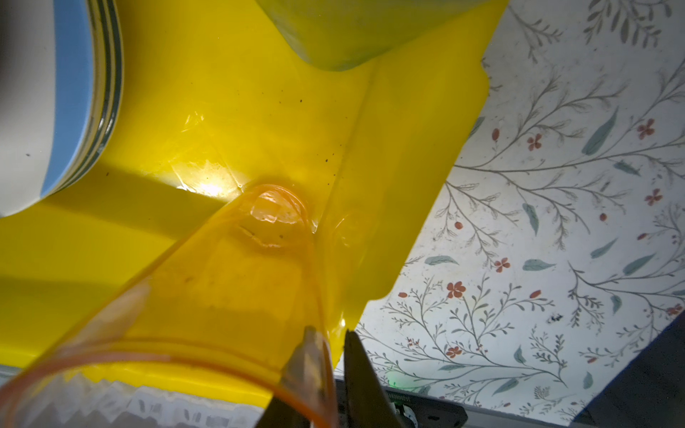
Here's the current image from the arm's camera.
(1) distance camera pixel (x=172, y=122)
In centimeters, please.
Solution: 16.0 centimeters
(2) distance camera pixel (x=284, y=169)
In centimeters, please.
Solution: 17.6 centimeters
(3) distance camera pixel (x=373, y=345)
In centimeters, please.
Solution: 24.7 centimeters
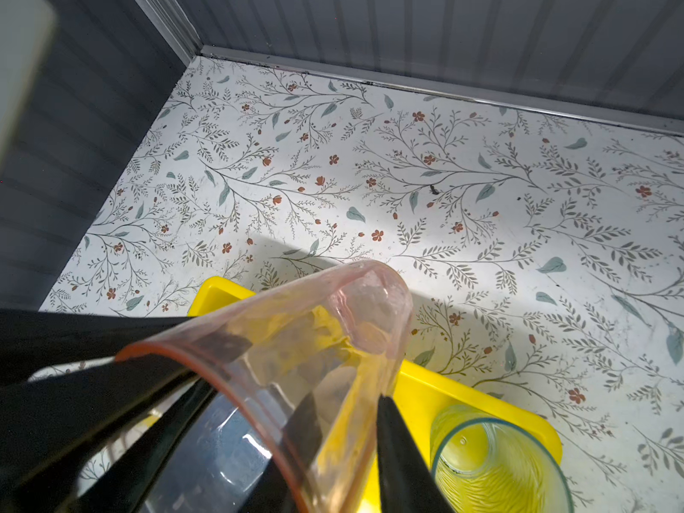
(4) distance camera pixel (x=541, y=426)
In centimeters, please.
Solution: 22.5 centimeters
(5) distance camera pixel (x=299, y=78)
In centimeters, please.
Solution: 52.0 centimeters
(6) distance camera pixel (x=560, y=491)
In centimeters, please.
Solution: 17.9 centimeters
